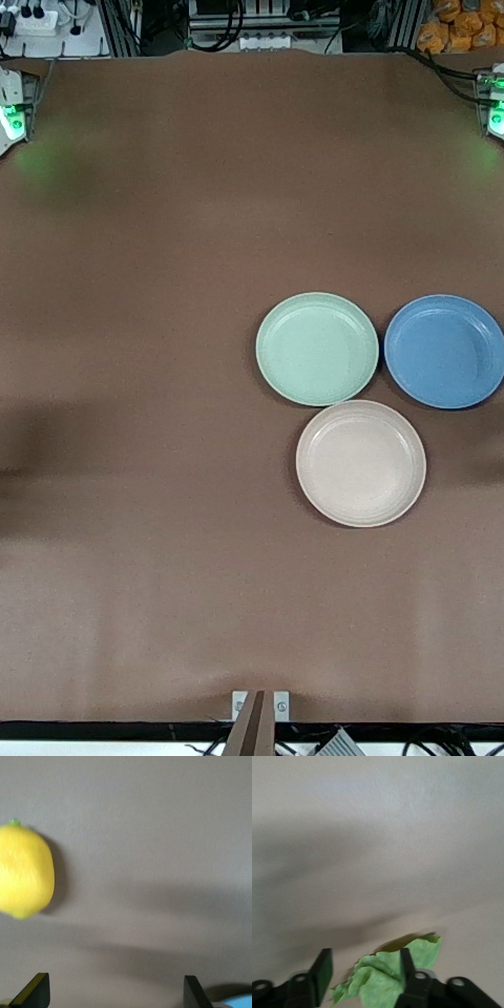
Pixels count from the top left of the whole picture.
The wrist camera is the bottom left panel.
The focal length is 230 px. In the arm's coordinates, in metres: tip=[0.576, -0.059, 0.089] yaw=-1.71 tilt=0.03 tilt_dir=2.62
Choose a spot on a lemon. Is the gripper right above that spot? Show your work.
Lemon: at (17, 869)
Spot straight below the gripper: (123, 945)
Offset right in the image ≈ -0.084 m
Offset up in the image ≈ 0.085 m
Image right, in the arm's axes = (cos(yaw), sin(yaw)) = (cos(-1.71), sin(-1.71)) = (-0.139, -0.990)
Image up, in the arm's axes = (-sin(yaw), cos(yaw)) = (0.990, -0.139)
Move = offset right * image right + offset up * image up = -0.084 * (-0.139, -0.990) + 0.085 * (0.990, -0.139) = (0.096, 0.071) m
New position = tip + move = (0.576, -0.059) + (0.096, 0.071) = (0.672, 0.012) m
Length of the move = sqrt(0.096^2 + 0.071^2) = 0.119 m
Lined up (within 0.02 m)? 0.119 >= 0.02, so no
